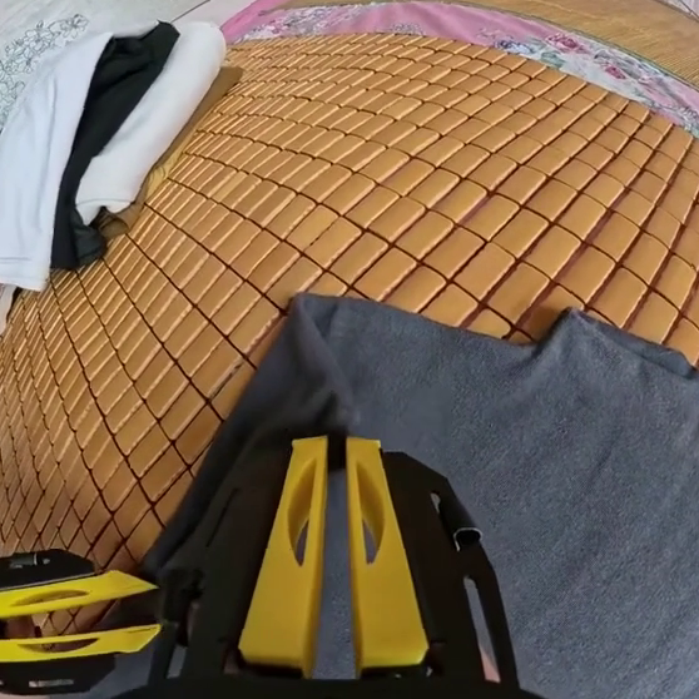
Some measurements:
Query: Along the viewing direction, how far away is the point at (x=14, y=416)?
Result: 30.8 cm from the camera.
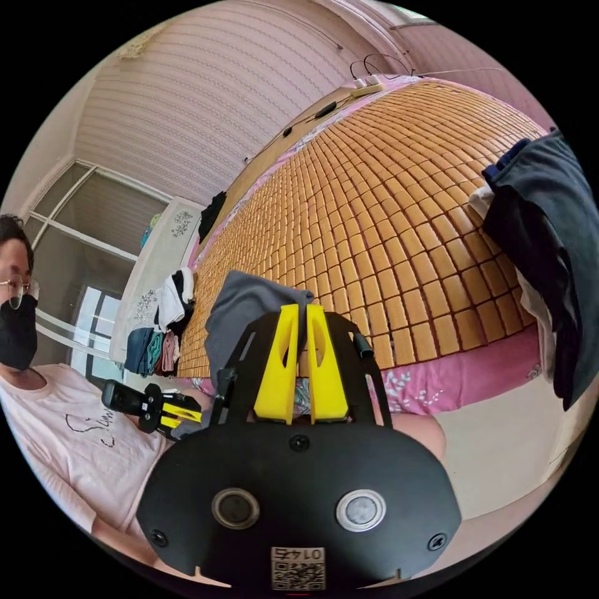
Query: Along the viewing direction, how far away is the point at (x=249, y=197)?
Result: 79.5 cm from the camera.
